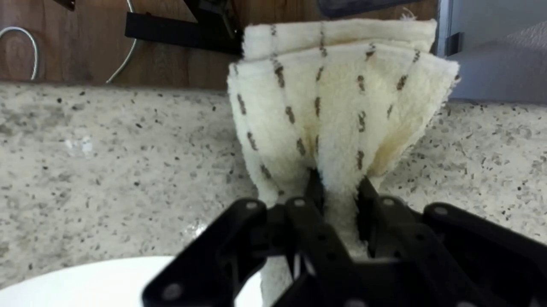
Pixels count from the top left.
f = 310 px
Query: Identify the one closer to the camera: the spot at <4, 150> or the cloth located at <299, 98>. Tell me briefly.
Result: That would be the cloth located at <299, 98>.
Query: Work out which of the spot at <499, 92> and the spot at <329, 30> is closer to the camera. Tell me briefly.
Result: That would be the spot at <329, 30>.
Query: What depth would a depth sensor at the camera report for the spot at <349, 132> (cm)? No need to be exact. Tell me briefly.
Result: I'd estimate 14 centimetres.
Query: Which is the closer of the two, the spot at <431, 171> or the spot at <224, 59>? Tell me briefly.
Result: That would be the spot at <431, 171>.
